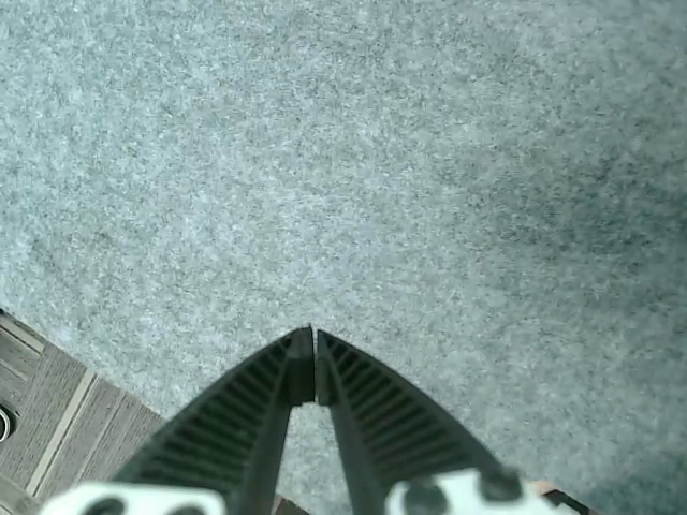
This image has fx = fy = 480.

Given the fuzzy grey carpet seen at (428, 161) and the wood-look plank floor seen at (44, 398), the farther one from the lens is the wood-look plank floor.
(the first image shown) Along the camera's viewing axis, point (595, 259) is 23.2 cm out.
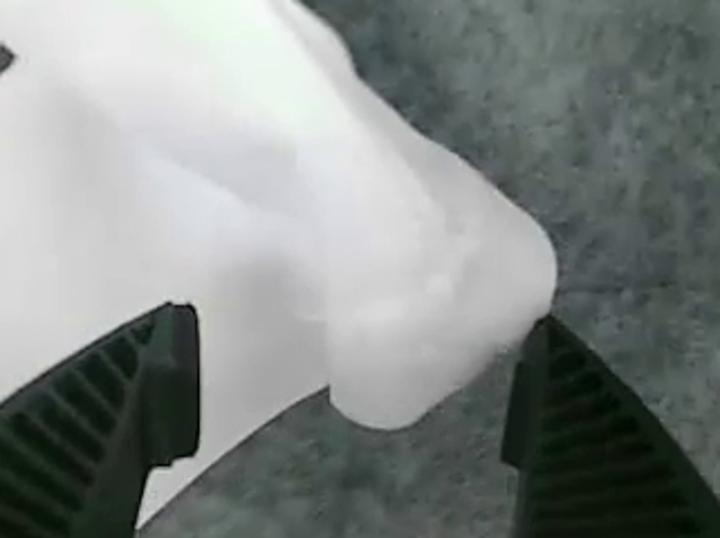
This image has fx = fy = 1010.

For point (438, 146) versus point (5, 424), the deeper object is point (438, 146).
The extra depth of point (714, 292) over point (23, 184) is 3.6 cm.
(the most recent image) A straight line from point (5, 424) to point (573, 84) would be 9.3 cm long.
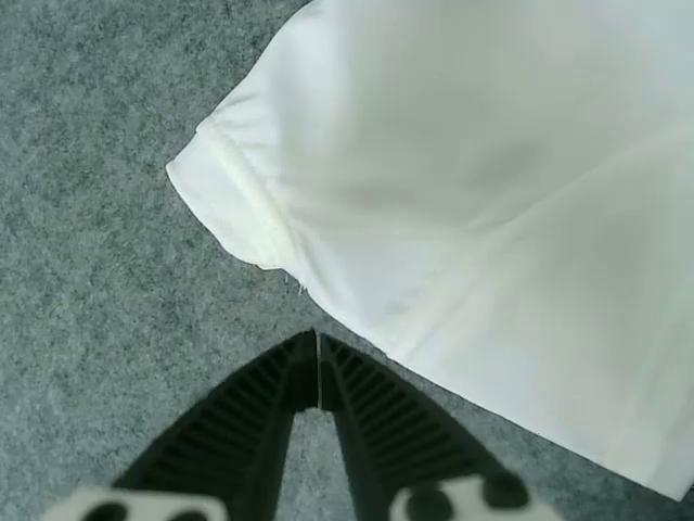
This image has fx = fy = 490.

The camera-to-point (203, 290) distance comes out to 21.8 cm.
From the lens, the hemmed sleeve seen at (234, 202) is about 20.6 cm away.
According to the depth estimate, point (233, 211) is 20.8 cm from the camera.
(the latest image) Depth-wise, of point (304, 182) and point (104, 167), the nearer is point (304, 182).
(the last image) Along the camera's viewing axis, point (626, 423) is 18.2 cm out.
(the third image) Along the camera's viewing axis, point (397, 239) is 18.4 cm out.
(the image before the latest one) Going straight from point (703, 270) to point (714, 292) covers 0.5 cm.
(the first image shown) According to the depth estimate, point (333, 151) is 25.1 cm from the camera.
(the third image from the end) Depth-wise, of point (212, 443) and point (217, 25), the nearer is point (212, 443).
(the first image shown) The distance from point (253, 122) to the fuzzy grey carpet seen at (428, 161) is 9.5 cm.
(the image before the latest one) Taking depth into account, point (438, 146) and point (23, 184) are 5.7 cm apart.
